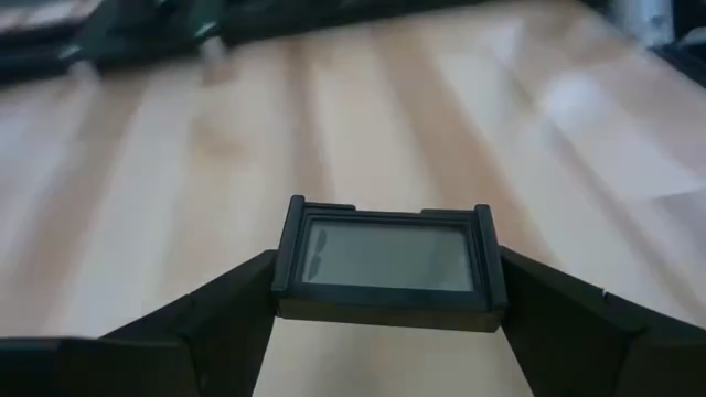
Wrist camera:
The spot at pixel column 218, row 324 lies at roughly 3in from the camera.
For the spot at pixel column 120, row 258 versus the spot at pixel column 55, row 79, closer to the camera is the spot at pixel column 120, row 258.
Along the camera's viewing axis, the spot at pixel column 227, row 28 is 12in out.
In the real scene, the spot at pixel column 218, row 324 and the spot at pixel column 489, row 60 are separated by 11in, point to point.
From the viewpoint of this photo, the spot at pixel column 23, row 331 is 6in away.
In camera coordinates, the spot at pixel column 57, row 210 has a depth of 8in.
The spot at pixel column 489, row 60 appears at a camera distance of 10in.
